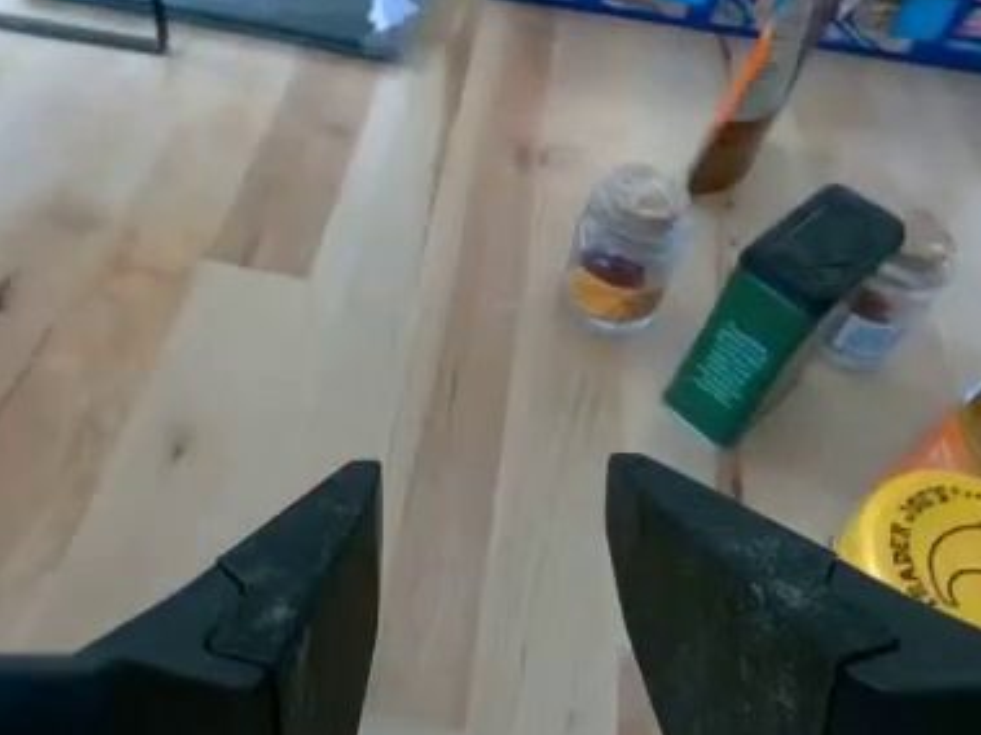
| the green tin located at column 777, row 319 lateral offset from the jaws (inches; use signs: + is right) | 4 |
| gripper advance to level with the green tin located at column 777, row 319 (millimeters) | 151 |
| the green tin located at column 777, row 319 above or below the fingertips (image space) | above |
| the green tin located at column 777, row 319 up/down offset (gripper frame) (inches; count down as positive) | 1 |
